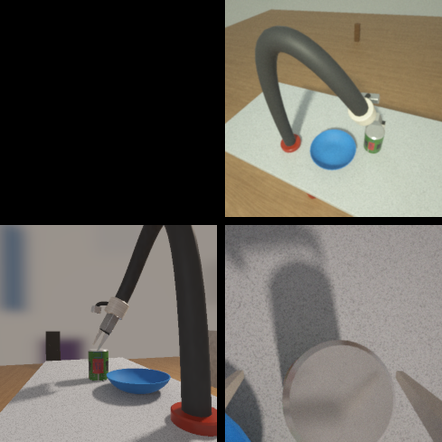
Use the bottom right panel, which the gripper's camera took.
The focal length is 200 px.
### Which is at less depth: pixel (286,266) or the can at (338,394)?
The can at (338,394)

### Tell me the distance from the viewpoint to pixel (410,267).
291 mm

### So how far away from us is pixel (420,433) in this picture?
250 mm

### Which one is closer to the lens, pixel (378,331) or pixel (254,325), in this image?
Pixel (254,325)

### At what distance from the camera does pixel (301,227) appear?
263 mm

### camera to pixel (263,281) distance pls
239 mm

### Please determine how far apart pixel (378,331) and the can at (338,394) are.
152 mm

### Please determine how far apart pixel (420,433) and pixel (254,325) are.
231 mm

